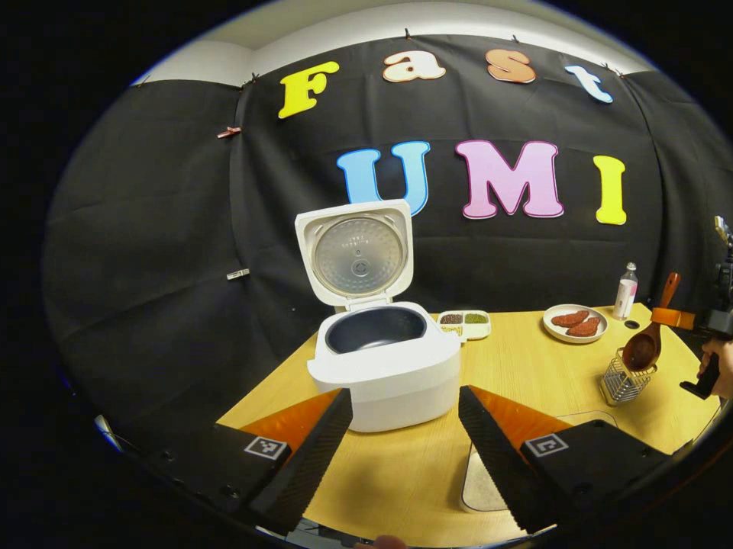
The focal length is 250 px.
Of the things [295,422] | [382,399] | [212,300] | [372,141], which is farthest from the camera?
[212,300]

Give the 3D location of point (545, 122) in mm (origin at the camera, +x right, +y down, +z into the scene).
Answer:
(552, -582, 479)

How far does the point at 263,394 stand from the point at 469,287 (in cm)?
72.7

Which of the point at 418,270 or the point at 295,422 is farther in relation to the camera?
the point at 418,270

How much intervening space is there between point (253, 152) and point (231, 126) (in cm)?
23.6

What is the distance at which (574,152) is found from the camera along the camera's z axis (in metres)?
0.479

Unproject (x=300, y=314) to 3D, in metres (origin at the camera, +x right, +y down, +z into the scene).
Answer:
(-0.293, 0.196, 1.032)

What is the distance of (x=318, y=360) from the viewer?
326mm

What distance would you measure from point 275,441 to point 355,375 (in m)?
0.220

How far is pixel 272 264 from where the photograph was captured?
0.970 metres

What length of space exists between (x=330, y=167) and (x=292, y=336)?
0.818 meters

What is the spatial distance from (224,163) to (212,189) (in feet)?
0.480

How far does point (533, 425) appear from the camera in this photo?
0.241 feet

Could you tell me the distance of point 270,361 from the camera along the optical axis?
3.325ft

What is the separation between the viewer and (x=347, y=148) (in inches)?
29.49

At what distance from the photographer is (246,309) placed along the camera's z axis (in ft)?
3.155

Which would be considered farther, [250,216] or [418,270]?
[250,216]

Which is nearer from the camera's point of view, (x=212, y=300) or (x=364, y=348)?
(x=364, y=348)

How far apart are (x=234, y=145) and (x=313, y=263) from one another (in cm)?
85.1

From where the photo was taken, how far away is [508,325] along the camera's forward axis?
623mm

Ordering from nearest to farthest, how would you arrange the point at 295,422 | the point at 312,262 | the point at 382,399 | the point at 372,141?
the point at 295,422 < the point at 382,399 < the point at 312,262 < the point at 372,141

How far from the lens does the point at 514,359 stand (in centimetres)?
46.5

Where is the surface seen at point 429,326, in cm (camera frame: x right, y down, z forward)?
(11.7, 11.2, 43.8)
